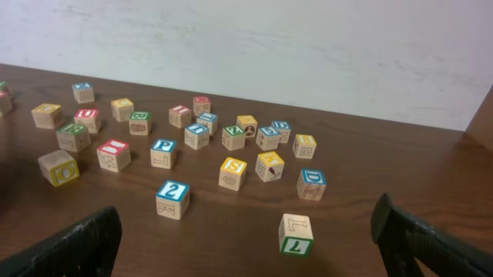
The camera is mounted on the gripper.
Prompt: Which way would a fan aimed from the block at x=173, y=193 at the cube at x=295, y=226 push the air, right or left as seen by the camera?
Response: right

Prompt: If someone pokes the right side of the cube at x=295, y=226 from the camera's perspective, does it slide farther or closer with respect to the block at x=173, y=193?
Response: closer

